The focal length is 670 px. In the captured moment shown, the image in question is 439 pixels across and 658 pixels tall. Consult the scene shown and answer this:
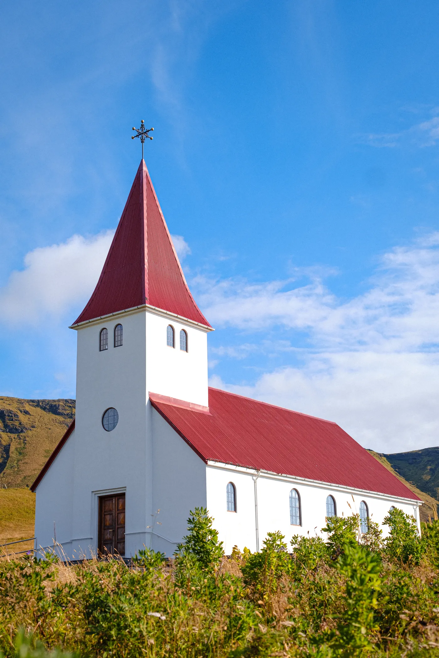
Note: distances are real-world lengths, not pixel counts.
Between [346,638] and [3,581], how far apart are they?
460 cm

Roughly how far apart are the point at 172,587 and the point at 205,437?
1504 cm

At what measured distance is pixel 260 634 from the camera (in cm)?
724

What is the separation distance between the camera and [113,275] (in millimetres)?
26969

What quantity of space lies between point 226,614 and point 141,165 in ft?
78.0

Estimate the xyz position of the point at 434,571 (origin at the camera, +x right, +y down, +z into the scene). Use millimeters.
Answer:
(3692, 4165, 11461)

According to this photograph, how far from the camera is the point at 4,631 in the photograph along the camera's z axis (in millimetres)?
7758

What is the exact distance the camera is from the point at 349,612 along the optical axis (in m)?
6.67

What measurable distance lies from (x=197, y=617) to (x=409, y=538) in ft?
27.1

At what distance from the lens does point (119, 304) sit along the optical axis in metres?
25.3

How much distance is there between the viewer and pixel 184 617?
25.2ft

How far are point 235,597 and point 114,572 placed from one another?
6.10 ft

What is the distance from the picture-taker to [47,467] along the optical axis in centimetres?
2652

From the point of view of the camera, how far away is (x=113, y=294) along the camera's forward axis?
1025 inches

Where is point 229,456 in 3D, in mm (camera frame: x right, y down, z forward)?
(345, 4464, 23344)

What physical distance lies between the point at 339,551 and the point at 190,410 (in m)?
10.9

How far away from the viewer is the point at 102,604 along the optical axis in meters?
8.09

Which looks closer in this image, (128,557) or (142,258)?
(128,557)

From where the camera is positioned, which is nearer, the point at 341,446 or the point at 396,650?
the point at 396,650

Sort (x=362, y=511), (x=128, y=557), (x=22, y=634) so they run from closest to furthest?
(x=22, y=634)
(x=128, y=557)
(x=362, y=511)

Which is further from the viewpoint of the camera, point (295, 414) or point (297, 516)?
point (295, 414)

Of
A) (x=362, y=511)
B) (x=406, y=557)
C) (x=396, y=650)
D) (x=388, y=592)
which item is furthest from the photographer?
(x=362, y=511)

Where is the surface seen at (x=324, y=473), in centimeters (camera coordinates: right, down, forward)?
(464, 639, 2958)
